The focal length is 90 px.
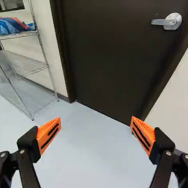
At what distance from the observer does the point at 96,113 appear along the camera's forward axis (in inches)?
44.66

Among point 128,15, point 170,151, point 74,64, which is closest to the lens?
point 170,151

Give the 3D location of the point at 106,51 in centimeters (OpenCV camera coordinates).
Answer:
(8.8, -31.3, 70.6)

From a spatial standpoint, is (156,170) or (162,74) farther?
(162,74)

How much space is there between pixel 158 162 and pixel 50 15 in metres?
0.955

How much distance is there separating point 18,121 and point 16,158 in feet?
3.969

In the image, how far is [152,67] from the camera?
60.6 cm

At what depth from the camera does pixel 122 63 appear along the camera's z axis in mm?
690

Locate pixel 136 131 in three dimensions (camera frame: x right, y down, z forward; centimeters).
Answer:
(7.3, 6.5, 15.9)

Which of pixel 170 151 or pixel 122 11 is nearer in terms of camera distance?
pixel 170 151

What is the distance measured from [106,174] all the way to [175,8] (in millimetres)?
1071

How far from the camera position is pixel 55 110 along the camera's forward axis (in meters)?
1.152

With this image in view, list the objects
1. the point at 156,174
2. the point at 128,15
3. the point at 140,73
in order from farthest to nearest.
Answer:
the point at 140,73, the point at 128,15, the point at 156,174

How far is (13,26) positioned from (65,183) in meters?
1.119

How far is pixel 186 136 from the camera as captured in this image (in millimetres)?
689

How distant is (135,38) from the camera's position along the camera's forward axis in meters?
0.575

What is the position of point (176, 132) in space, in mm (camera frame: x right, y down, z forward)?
(650, 305, 718)

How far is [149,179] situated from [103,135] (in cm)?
47.6

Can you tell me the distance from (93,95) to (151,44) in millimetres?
666

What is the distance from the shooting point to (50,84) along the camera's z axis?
124.4 cm

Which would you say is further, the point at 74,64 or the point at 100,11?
the point at 74,64

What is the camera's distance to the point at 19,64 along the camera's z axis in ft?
3.309

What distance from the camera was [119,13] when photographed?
0.551 meters
